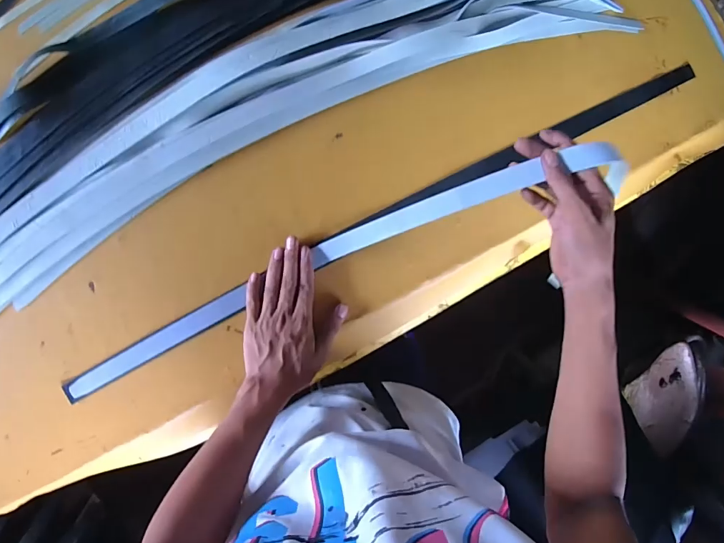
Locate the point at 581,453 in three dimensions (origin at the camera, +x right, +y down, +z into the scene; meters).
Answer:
(0.210, 0.163, 0.349)

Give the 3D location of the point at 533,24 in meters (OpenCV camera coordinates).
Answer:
(0.257, -0.369, 0.540)

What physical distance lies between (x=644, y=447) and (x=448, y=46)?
0.967 metres

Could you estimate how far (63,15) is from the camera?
0.442m

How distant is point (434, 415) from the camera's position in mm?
533

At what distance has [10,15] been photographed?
1.378 ft

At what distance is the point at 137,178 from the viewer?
469mm

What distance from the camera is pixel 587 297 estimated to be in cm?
36.1

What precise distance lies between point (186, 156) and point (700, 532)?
1518 mm

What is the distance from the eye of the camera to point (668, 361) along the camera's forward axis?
98.7 cm

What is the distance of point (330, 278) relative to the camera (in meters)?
0.521

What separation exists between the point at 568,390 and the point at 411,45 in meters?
0.430

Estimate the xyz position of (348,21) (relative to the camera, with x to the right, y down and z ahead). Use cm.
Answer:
(-1.1, -31.5, 48.7)

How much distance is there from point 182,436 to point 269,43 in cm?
51.6

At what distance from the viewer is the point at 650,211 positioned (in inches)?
53.82

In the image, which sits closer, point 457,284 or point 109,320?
point 109,320

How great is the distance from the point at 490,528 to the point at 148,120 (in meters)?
0.547

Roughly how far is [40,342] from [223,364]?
0.855 ft

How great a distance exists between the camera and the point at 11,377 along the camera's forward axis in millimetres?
453
